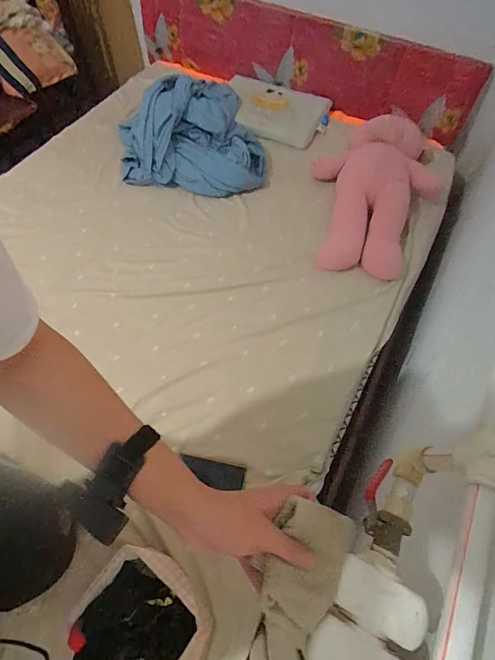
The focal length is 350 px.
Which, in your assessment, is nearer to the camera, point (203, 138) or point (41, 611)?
point (41, 611)

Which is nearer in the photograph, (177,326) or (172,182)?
(177,326)

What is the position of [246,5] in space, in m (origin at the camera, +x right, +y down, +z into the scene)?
(-0.003, -1.271, 1.384)

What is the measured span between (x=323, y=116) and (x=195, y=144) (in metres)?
0.53

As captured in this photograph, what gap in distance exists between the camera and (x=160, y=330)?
3.410 feet

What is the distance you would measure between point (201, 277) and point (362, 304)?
1.673 ft

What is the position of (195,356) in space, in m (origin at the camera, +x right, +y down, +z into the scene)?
(-0.147, 0.075, 0.990)

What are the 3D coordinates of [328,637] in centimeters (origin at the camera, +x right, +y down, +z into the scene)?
(7.9, 30.3, 34.7)

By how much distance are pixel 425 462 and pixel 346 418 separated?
0.46 m

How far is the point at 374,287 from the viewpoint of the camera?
1.07 m

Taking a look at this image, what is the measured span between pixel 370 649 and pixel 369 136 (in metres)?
1.43

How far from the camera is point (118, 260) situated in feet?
3.83

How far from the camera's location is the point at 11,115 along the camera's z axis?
178.5cm

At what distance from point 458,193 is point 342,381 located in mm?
1207

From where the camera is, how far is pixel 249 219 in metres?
1.30

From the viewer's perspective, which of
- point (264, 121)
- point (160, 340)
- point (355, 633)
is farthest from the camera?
point (264, 121)

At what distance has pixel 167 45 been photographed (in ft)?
5.99

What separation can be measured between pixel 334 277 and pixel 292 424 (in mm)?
484

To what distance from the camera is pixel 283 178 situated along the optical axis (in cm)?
152.1

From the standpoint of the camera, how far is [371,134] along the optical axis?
128.5 cm

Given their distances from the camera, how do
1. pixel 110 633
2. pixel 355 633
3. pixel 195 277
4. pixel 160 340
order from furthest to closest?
pixel 195 277 > pixel 160 340 > pixel 110 633 > pixel 355 633

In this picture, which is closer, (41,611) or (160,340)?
(41,611)

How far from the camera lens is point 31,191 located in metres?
1.35
